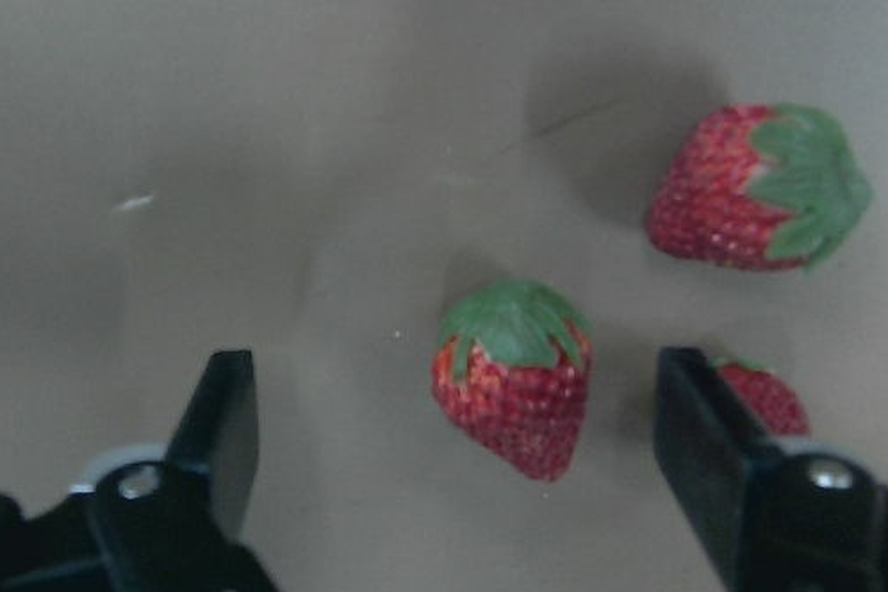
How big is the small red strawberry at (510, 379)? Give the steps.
Real size: about 3.2 cm
Opposite edges: (493, 450), (535, 284)
Apparent size = sqrt((535 - 493)^2 + (450 - 284)^2) = 171 px
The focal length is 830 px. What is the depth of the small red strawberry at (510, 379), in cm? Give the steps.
Depth = focal length * real size / apparent size = 830 * 3.2 / 171 = 15.5 cm
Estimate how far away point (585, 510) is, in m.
0.20
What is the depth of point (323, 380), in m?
0.17
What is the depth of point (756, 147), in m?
0.14
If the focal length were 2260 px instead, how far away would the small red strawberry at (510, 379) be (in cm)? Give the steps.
Depth = focal length * real size / apparent size = 2260 * 3.2 / 171 = 42.3 cm
